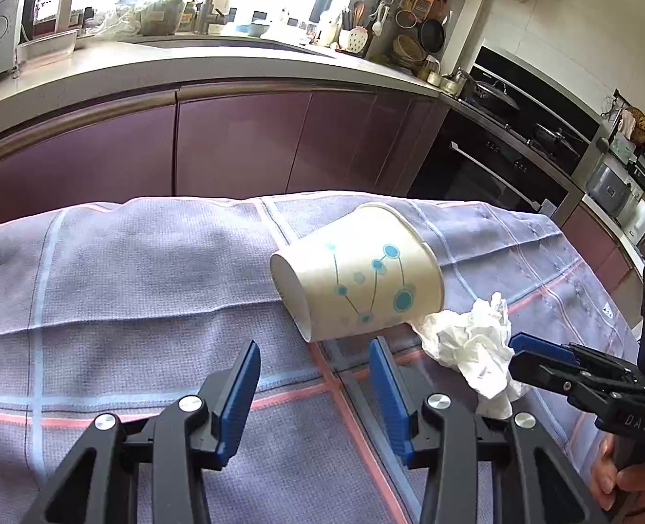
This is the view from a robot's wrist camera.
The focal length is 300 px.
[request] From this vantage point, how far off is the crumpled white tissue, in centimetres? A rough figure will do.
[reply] 16
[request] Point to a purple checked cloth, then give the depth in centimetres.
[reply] (117, 295), 14 centimeters
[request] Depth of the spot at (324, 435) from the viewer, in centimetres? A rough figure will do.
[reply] 13
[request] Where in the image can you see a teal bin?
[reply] Not in the image.
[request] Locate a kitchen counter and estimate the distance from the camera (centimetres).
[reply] (165, 61), 30 centimeters
